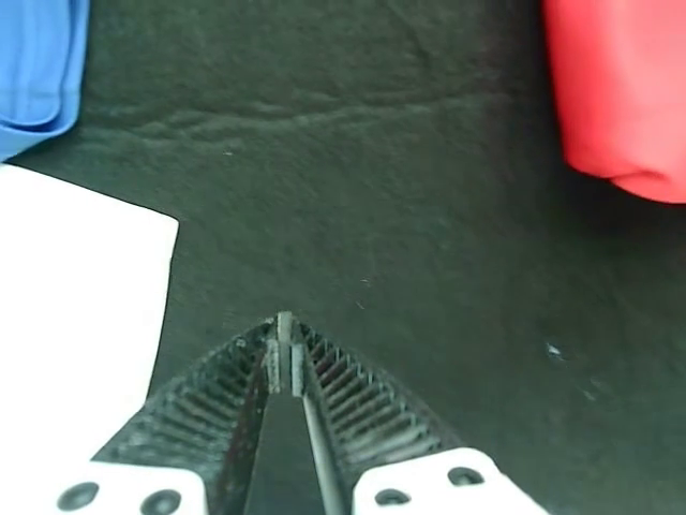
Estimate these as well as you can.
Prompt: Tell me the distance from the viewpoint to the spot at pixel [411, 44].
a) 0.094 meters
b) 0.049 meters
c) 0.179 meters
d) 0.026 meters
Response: c

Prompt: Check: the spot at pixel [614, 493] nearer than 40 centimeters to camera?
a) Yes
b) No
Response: a

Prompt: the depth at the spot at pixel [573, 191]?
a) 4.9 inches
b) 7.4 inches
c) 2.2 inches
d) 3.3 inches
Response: b

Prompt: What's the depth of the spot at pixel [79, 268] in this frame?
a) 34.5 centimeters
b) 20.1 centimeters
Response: b

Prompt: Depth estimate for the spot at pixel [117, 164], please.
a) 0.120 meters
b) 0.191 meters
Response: b

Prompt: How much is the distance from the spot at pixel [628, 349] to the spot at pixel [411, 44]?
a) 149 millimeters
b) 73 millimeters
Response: a

